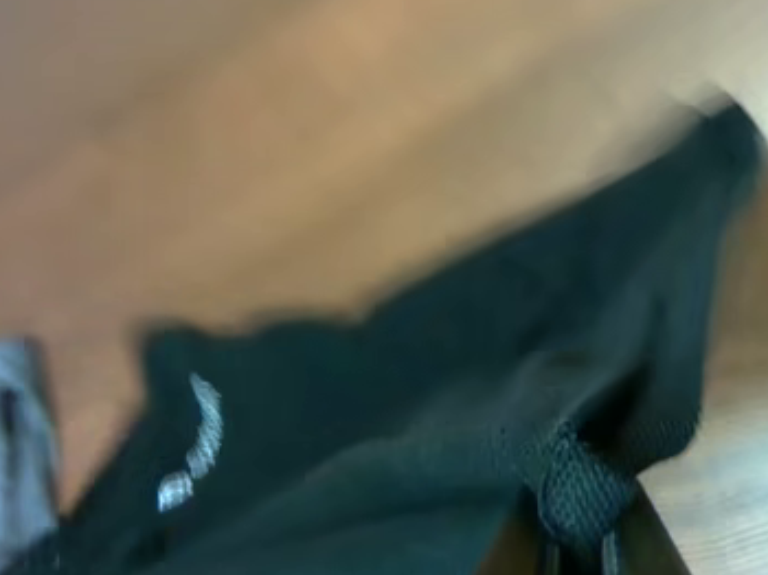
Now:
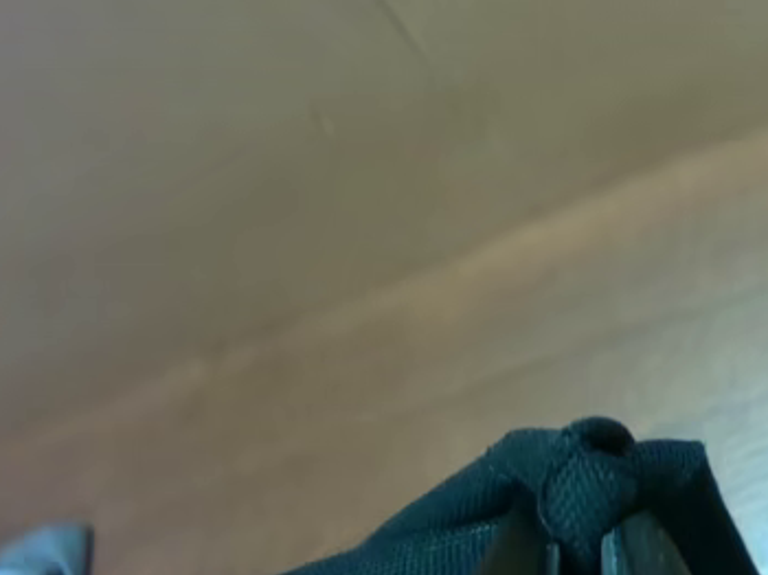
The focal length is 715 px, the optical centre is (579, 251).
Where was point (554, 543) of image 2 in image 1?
on the gripper
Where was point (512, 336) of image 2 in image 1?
[438, 51]
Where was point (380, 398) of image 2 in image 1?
[291, 150]
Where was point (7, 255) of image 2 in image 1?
out of view
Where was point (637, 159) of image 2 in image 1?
out of view
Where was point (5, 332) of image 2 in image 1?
out of view
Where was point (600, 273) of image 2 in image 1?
out of view
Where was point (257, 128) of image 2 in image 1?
out of view
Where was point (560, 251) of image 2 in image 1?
out of view
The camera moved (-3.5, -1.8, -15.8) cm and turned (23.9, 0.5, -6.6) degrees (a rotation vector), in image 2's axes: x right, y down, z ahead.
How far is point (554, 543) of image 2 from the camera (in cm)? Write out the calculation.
Match in image 1: it moves with the camera, so can't triangulate
Depth ≈ 7.3 cm
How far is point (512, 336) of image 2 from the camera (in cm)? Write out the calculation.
Match in image 1: (438, 51)
Lens distortion: small
Corrected for the turn = (438, 51) rotated by (-23.9, -0.5, 6.6) degrees = (442, 339)
Parallax in x = 442 − 512 = -70 px
Pixels from centre = 442 − 579 = -137 px
Depth = (focal length × move right − pixels from centre × move ahead) ÷ parallax = (715 × (-3.5) − (-137) × (-15.8)) ÷ (-70) = (-2502.5 − 2164.6) ÷ (-70) = -4667.1 ÷ (-70) = 66.7 cm
